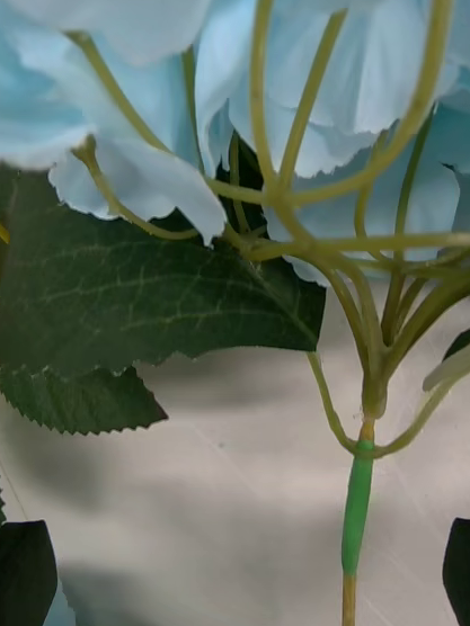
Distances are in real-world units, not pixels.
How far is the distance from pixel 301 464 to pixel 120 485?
57mm

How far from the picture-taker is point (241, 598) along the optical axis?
14.2 cm

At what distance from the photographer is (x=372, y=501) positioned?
0.129m

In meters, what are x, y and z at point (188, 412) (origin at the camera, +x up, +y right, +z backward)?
(-0.029, -0.013, -0.129)

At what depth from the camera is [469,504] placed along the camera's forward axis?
0.411 ft

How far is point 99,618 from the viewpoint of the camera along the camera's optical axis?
0.494 ft

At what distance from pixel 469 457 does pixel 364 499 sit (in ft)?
0.103

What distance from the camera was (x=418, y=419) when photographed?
0.120m

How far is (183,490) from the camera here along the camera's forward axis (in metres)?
0.135

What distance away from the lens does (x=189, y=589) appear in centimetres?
14.3

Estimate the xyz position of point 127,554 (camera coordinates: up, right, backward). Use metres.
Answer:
(-0.079, -0.035, -0.143)

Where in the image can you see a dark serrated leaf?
[143,315]

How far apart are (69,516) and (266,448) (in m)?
0.069

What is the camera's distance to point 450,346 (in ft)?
0.379

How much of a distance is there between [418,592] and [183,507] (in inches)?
3.03
